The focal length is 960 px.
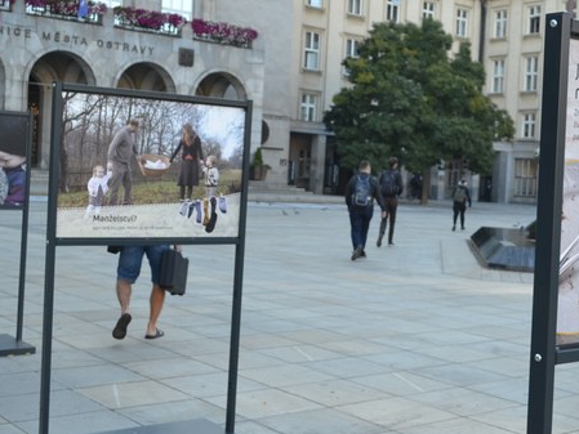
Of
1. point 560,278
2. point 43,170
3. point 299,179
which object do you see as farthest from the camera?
point 299,179

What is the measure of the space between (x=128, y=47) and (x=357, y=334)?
31.7 metres

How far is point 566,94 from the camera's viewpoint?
2932mm

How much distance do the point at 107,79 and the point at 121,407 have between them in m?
33.4

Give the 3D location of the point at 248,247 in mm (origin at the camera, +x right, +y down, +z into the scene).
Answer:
(-820, 618, 19346)

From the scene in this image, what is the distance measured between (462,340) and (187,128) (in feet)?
16.5

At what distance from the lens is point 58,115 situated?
16.0 feet

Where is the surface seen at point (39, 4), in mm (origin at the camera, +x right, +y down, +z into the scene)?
(-9491, -8103, 37108)

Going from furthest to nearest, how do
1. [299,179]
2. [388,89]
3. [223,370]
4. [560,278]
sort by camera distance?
[299,179]
[388,89]
[223,370]
[560,278]

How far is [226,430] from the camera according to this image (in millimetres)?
5644

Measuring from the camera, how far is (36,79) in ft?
134

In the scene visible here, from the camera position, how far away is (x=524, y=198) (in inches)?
2566

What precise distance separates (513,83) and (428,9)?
7937 mm

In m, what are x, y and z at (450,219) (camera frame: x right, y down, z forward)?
(6.14, 0.10, 36.29)

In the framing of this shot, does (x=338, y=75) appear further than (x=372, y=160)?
Yes

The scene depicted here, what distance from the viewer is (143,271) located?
14.4m

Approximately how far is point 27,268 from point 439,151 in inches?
1439

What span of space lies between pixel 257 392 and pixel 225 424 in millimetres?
1020

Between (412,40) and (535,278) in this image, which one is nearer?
(535,278)

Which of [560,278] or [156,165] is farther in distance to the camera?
[156,165]

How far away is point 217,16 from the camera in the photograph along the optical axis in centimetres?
4588

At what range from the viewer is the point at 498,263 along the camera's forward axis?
16677 mm

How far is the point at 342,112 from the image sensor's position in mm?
51224
